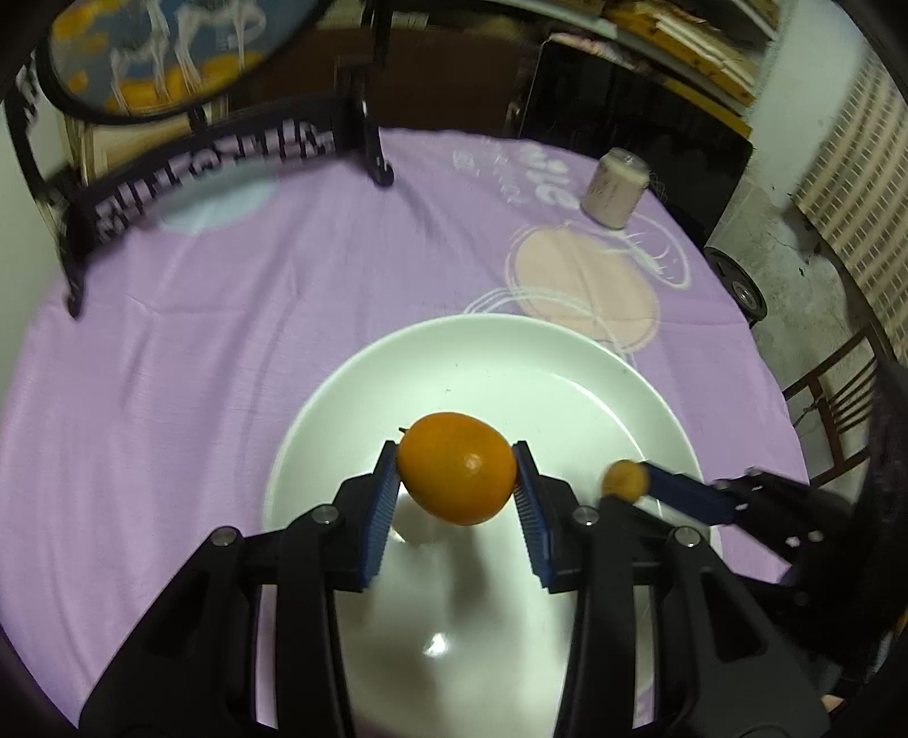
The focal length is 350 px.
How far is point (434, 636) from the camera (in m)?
0.137
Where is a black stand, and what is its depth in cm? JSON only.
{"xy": [228, 130], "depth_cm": 23.5}
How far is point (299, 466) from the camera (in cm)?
15.1
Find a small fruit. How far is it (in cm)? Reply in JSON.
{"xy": [624, 480], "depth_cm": 15.1}
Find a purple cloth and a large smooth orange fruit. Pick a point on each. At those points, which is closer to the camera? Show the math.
Purple cloth: at (226, 317), depth ≈ 22.1 cm
Large smooth orange fruit: at (457, 466), depth ≈ 10.0 cm
Compare the depths: 10.0 < 22.1
Answer: large smooth orange fruit
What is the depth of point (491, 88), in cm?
77.9
